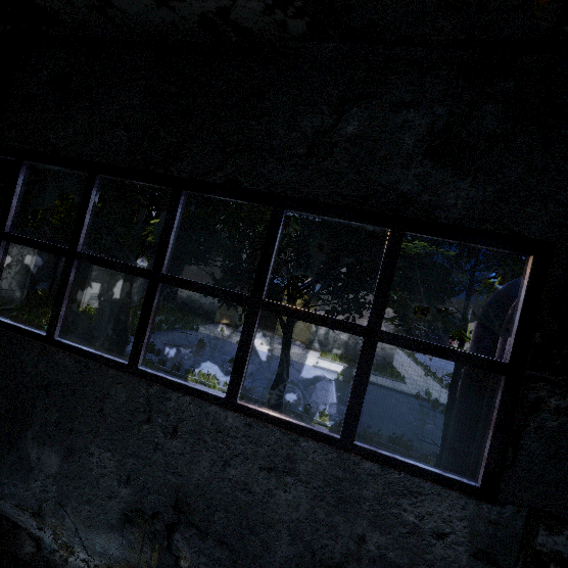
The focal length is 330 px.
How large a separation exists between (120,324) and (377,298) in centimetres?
975

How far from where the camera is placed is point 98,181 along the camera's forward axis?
14.1 feet

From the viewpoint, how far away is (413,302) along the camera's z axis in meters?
9.35

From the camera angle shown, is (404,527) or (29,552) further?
(29,552)

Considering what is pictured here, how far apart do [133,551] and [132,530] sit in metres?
0.22

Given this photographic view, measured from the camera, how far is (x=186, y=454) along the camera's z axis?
370 centimetres

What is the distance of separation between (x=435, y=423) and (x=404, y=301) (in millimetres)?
8639

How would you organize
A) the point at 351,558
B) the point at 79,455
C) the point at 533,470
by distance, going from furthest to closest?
the point at 79,455 > the point at 351,558 > the point at 533,470

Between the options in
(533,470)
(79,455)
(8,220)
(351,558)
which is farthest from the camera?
(8,220)

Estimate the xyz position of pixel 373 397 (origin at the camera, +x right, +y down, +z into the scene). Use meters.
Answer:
(4.42, 5.67, 16.51)

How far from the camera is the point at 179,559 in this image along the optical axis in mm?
3641

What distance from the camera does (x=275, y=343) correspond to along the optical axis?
24.8 metres

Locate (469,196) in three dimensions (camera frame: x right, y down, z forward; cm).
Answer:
(184, -87, 330)

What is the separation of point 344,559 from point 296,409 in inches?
355

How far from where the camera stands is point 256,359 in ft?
60.2

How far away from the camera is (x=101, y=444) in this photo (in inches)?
154

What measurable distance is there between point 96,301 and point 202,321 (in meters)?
7.72

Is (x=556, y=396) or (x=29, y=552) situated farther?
(x=29, y=552)

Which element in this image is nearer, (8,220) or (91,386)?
(91,386)

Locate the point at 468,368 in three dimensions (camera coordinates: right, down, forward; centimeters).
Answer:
(276, 127, 504)

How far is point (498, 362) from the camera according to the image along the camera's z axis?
10.5 ft

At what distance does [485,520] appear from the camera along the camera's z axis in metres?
3.10

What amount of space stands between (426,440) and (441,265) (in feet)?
23.6
